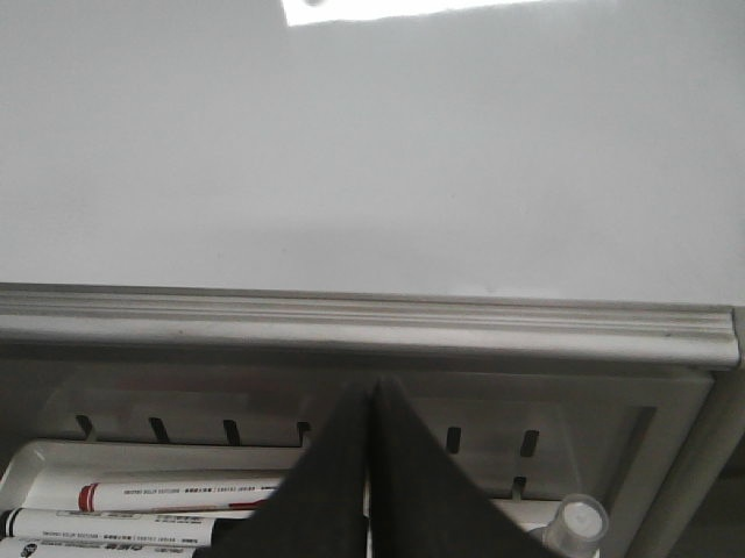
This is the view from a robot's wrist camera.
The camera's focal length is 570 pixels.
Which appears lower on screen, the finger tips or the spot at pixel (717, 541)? the spot at pixel (717, 541)
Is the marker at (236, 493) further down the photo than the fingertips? yes
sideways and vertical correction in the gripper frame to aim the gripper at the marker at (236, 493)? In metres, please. 0.073m left, then 0.149m down
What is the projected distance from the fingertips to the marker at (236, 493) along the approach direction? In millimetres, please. 145mm
